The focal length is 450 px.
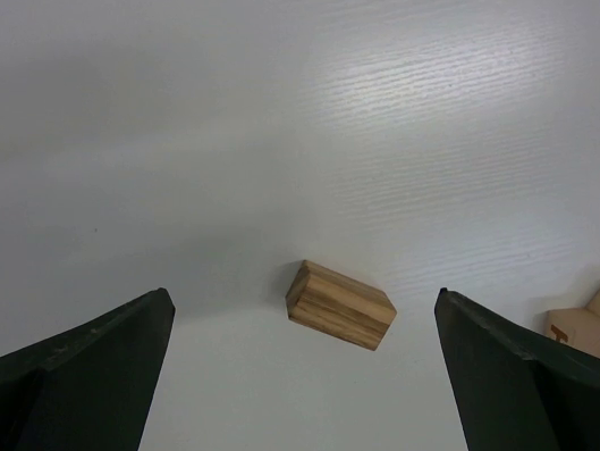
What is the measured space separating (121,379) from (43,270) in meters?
0.185

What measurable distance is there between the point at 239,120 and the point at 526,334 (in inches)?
7.64

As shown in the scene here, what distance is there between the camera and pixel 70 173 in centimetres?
25.0

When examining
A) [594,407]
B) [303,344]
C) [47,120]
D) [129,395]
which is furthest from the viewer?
[303,344]

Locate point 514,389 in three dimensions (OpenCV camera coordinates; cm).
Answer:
(4.3, 3.3, 8.5)

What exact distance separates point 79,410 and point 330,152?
196 millimetres

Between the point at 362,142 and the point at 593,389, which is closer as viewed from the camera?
the point at 593,389

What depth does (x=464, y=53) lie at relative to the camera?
25.1 cm

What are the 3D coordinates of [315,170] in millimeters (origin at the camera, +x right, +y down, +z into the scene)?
(10, -32, 262)

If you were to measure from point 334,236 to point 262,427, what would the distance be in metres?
0.148

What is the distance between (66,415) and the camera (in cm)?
8.8

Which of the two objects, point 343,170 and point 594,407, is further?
point 343,170

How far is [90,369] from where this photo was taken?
0.097 m

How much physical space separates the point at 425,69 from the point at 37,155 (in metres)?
0.218

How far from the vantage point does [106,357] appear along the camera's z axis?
104 millimetres

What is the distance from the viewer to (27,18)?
0.750 ft

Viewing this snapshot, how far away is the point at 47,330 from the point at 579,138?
1.149ft

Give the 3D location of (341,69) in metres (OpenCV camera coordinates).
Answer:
(0.023, -0.086, 0.248)

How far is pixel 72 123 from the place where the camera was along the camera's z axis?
0.798 ft

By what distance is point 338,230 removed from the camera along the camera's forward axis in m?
0.274

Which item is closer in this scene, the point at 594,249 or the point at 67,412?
the point at 67,412

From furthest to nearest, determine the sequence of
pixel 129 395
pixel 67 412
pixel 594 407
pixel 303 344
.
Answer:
1. pixel 303 344
2. pixel 129 395
3. pixel 67 412
4. pixel 594 407

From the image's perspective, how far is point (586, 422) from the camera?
0.061 m
